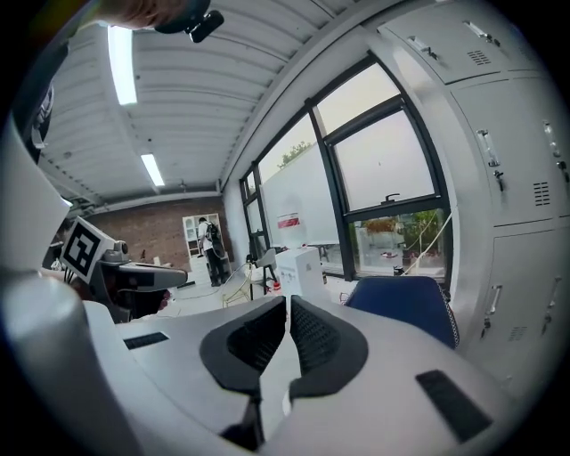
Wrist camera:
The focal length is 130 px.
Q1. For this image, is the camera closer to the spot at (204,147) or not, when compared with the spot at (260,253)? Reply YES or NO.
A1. YES

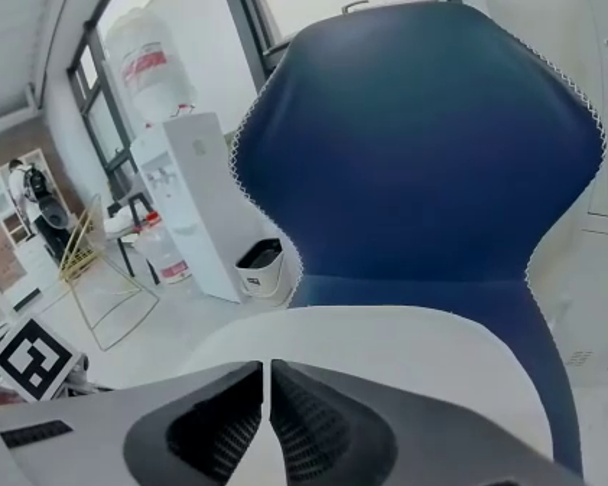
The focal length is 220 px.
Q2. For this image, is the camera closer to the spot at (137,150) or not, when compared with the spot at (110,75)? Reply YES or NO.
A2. YES

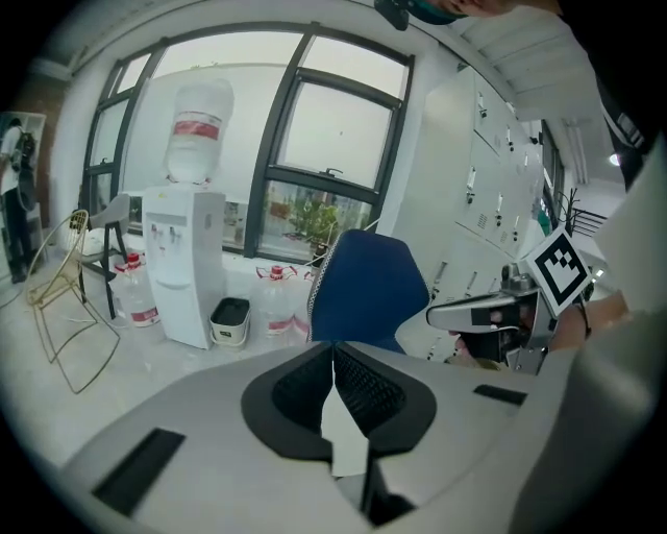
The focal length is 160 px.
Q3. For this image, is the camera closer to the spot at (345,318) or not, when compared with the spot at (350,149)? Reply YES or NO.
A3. YES

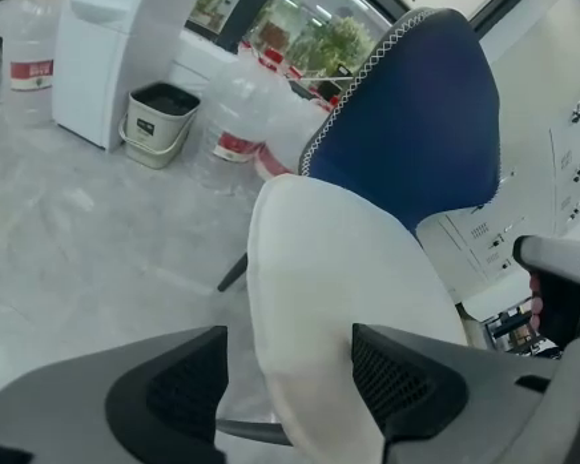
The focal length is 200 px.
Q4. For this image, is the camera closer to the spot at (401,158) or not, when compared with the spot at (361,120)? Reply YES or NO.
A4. NO

